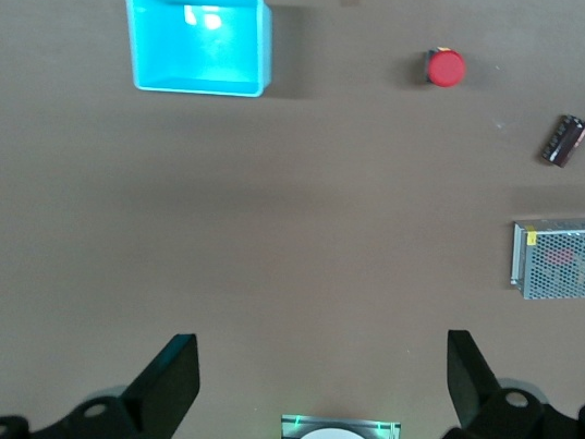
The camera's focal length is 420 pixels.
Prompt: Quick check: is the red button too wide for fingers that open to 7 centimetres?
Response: Nope.

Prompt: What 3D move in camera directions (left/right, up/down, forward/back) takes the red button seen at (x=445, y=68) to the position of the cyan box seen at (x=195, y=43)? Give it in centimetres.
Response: left 29.0; up 5.2; forward 7.7

